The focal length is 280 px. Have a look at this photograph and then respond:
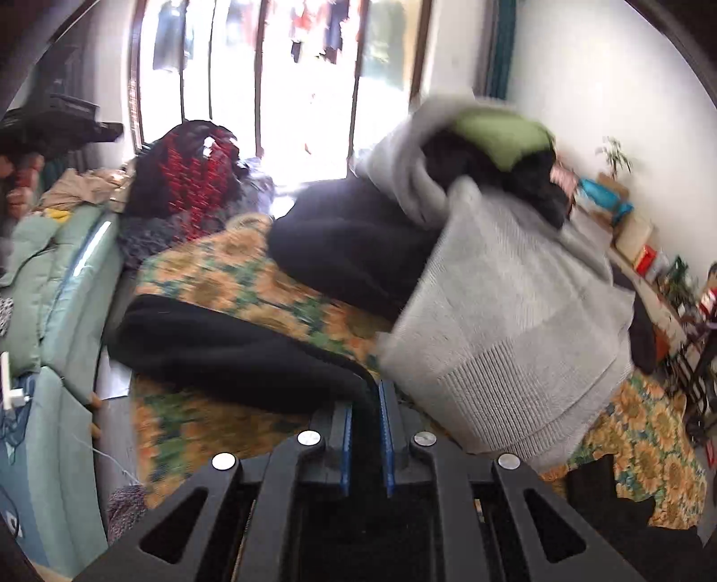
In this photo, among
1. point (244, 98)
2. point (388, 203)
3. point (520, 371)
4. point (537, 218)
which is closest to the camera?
point (520, 371)

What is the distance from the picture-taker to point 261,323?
0.733ft

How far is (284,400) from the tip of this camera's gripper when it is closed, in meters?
0.043

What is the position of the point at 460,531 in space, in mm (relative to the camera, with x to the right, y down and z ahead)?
(21, 46, 41)

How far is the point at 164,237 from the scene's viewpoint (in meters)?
1.139

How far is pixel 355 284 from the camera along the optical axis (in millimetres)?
229

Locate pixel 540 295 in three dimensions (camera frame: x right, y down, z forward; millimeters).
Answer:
(118, -12, 152)

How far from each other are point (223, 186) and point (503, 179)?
1348 millimetres

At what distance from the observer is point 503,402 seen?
13.2 cm

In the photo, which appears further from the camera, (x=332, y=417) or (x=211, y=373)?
(x=211, y=373)

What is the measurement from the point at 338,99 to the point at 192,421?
8.084ft

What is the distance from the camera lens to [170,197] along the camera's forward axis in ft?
3.513

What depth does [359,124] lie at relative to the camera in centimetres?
196.5

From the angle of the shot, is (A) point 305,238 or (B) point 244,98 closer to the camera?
(A) point 305,238

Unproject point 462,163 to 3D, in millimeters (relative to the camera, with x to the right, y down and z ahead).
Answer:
(94, -137, 213)

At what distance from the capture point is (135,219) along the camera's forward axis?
102.7 cm

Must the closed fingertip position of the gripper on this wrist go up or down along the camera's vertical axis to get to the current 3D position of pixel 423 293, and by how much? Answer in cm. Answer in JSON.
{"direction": "up", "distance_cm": 4.9}

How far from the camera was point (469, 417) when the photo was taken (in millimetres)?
140

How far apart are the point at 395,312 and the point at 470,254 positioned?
82 mm

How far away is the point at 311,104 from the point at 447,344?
2.461 metres

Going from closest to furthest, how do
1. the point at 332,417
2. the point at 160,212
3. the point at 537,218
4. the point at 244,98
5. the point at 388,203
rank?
the point at 332,417
the point at 537,218
the point at 388,203
the point at 160,212
the point at 244,98

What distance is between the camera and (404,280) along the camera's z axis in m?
0.214

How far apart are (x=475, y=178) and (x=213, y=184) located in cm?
134.7

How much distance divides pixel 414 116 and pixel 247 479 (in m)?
0.286

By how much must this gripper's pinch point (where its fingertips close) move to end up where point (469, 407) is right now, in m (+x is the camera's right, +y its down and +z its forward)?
(0.060, 0.016, 0.010)

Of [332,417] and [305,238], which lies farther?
[305,238]

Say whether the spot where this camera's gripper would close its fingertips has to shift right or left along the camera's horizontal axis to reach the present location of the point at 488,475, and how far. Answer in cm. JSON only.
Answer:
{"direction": "right", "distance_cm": 3.5}
